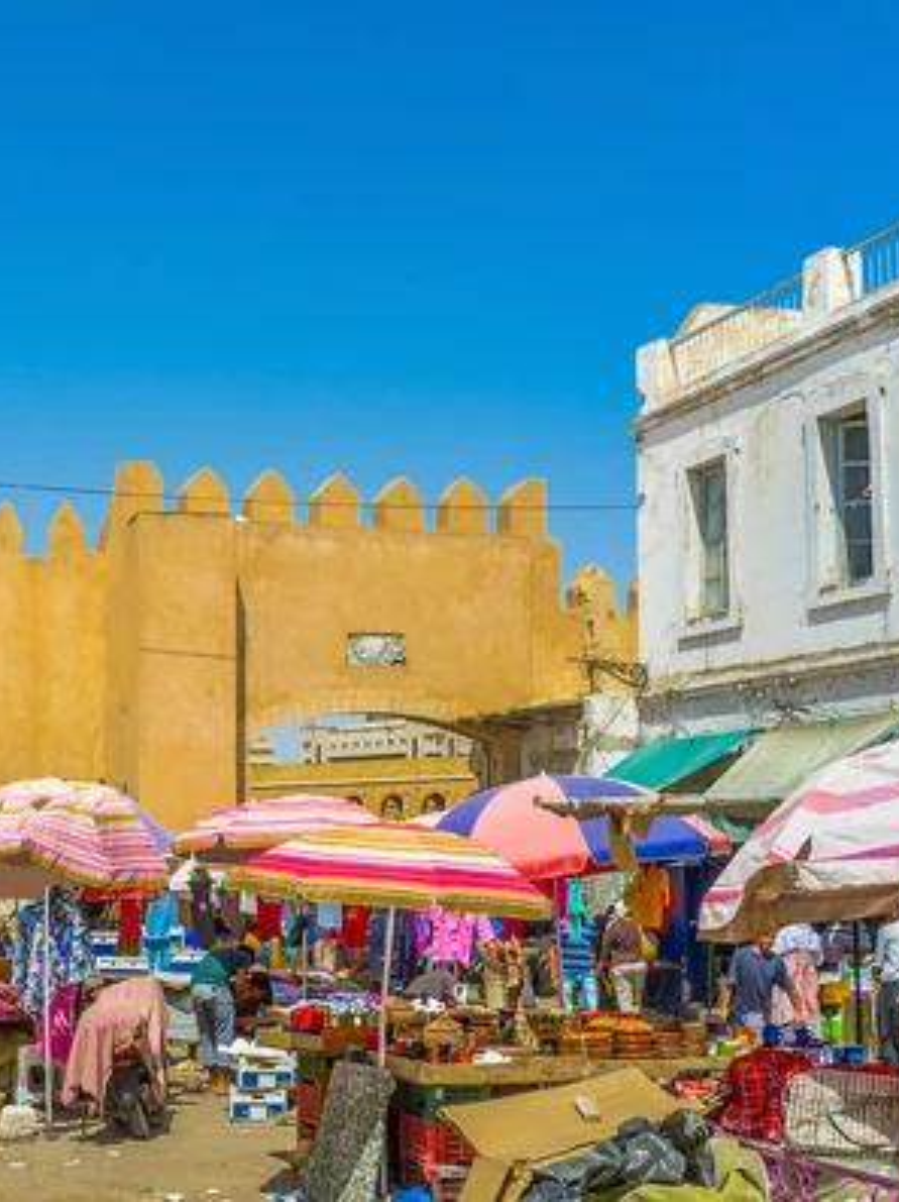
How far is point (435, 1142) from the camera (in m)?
9.953
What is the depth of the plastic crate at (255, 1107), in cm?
1375.0
